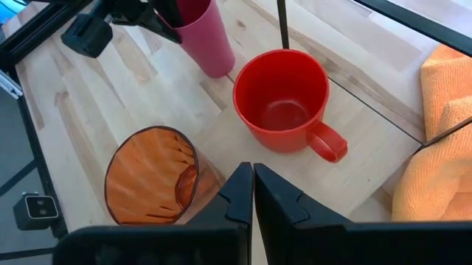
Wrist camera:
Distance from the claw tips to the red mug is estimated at 0.19 meters.
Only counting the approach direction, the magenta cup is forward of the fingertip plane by 0.25 meters.
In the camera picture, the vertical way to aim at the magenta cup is up.
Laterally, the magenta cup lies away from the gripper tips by 0.05 meters to the left.
